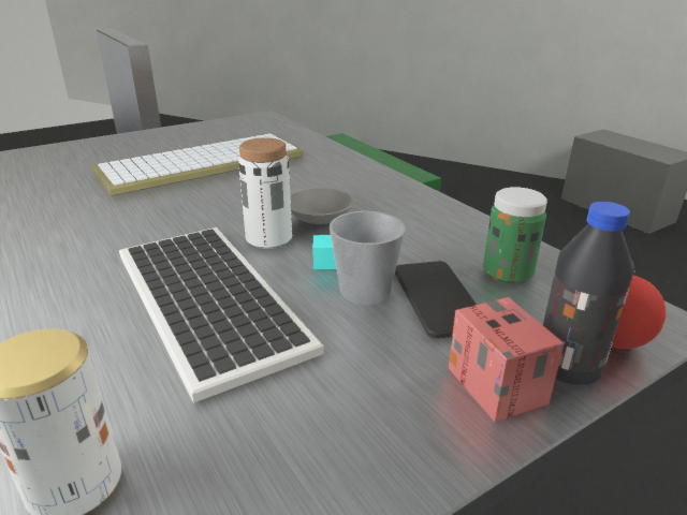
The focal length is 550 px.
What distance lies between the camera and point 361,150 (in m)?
2.841

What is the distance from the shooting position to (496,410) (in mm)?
455

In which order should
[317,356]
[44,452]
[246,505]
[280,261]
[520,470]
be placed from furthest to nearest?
[280,261], [317,356], [520,470], [246,505], [44,452]

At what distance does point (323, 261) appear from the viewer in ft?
2.211

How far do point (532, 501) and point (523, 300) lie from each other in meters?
1.022

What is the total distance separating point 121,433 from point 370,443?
8.04 inches

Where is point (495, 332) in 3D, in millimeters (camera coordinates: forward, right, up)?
(459, 127, -63)

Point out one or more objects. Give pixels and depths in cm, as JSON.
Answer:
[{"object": "box", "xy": [503, 357], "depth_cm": 43.1}, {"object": "keyboard", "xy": [216, 312], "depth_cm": 57.0}, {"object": "jar", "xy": [265, 192], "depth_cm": 68.2}]

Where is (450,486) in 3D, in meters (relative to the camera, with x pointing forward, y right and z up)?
(0.406, 0.079, -0.170)

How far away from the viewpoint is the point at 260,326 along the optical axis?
0.549 m

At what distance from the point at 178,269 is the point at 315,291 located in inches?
6.44

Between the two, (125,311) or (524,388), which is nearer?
(524,388)

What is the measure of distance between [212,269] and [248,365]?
0.185m

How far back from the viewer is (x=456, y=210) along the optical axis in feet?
2.747

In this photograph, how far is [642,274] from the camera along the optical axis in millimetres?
2414

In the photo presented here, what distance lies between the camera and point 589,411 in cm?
47.3

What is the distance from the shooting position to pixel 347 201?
81.6 cm

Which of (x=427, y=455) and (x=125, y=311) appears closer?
(x=427, y=455)
